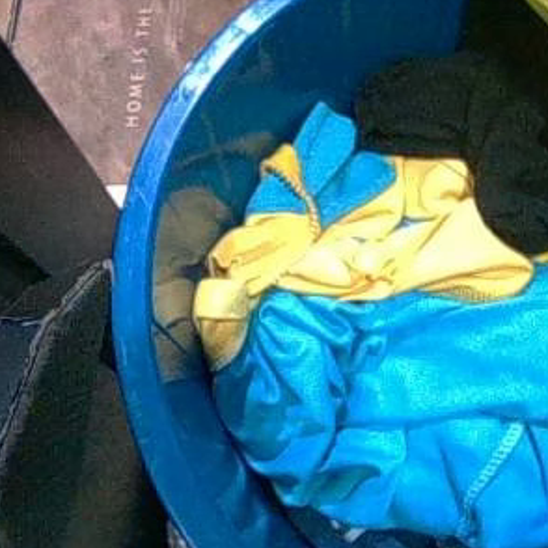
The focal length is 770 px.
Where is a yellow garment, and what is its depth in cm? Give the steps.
Position in the image: (420, 237)
Opposite edges: (208, 267), (474, 201)
Size in pixels = √((474 - 208)² + (267 - 201)²) = 274 px
True size ≈ 12.7 cm
Distance = focal length × true size / size in pixels = 770 × 12.7 / 274 = 35.7 cm
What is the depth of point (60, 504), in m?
0.088
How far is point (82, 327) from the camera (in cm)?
10.0
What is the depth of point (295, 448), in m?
0.362
